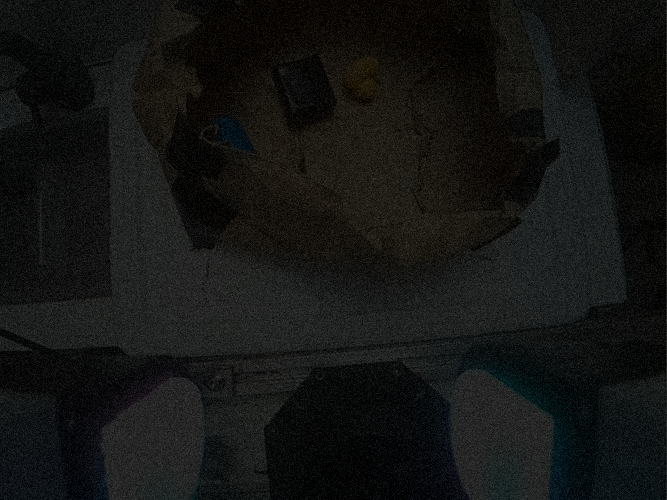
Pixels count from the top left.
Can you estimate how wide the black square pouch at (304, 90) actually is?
About 0.043 m, judging by the image.
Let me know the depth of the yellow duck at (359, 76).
0.285 m from the camera.
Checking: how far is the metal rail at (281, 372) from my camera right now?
0.279 m.
